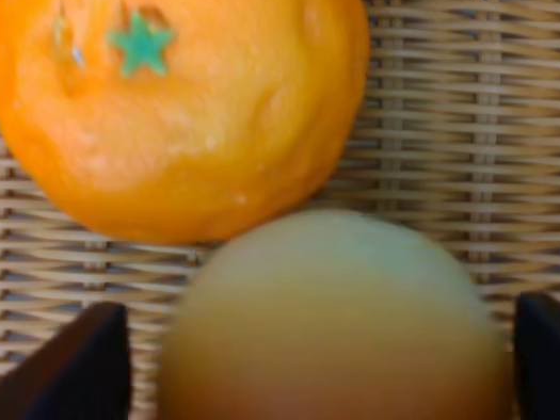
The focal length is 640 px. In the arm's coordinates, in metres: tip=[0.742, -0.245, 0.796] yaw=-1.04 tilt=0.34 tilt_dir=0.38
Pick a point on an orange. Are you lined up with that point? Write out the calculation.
Orange: pixel (172, 68)
Where the gripper would land: (306, 277)
Error right in the image ≈ -0.026 m
Error up in the image ≈ 0.048 m
Image right, in the arm's axes = (cos(yaw), sin(yaw)) = (cos(-1.04), sin(-1.04)) = (0.506, -0.862)
Image up, in the arm's axes = (-sin(yaw), cos(yaw)) = (0.862, 0.506)
Move = error right × image right + error up × image up = -0.026 × (0.506, -0.862) + 0.048 × (0.862, 0.506) = (0.028, 0.047) m
New position = tip + move = (0.742, -0.245) + (0.028, 0.047) = (0.770, -0.198) m
Length of the move = √(0.028² + 0.047²) = 0.055 m
Lined up (within 0.02 m)? 0.055 ≥ 0.02, so no
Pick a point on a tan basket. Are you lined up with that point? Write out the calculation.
Tan basket: pixel (469, 101)
Where the gripper would land: (306, 277)
Error right in the image ≈ 0.042 m
Error up in the image ≈ 0.045 m
Image right, in the arm's axes = (cos(yaw), sin(yaw)) = (cos(-1.04), sin(-1.04)) = (0.506, -0.862)
Image up, in the arm's axes = (-sin(yaw), cos(yaw)) = (0.862, 0.506)
Move = error right × image right + error up × image up = 0.042 × (0.506, -0.862) + 0.045 × (0.862, 0.506) = (0.060, -0.013) m
New position = tip + move = (0.742, -0.245) + (0.060, -0.013) = (0.802, -0.258) m
Length of the move = √(0.060² + (-0.013)²) = 0.061 m
Lined up (within 0.02 m)? 0.061 ≥ 0.02, so no
